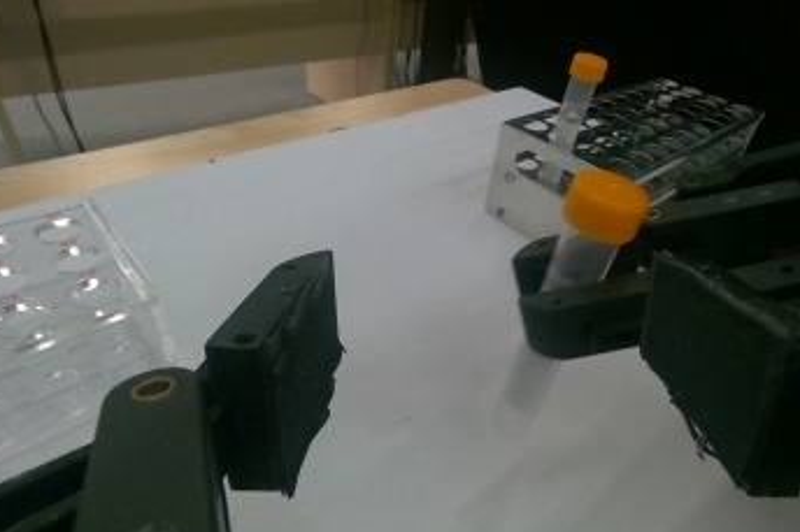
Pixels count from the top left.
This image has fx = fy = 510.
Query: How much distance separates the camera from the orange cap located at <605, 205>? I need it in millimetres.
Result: Close to 130 millimetres.
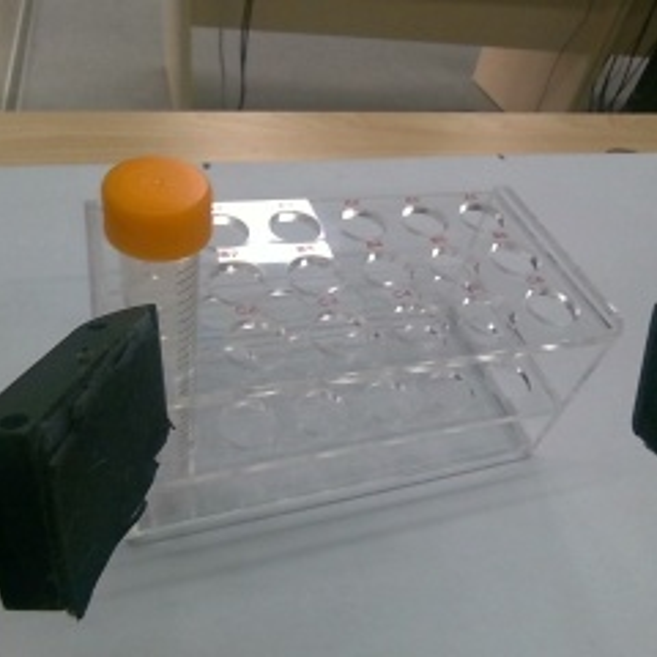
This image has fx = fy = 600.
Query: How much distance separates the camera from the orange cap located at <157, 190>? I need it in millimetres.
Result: Close to 112 millimetres.
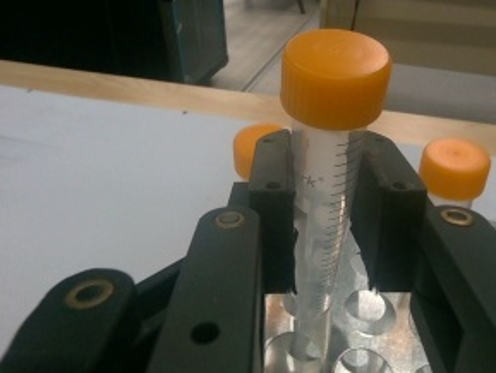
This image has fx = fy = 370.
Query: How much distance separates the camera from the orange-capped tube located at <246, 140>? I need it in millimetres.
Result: Close to 125 millimetres.
